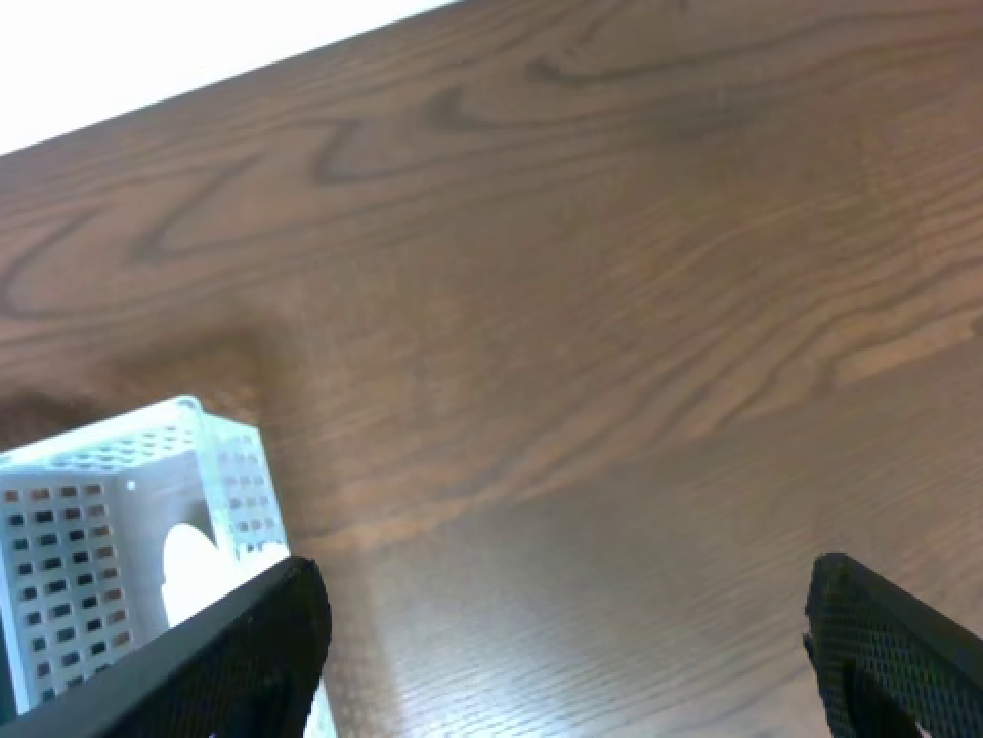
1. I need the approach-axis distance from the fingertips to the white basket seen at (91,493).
27.4 cm
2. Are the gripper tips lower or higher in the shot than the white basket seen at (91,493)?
lower
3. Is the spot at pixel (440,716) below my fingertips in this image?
yes
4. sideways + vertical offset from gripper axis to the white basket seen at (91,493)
29.8 cm to the left; 17.7 cm down
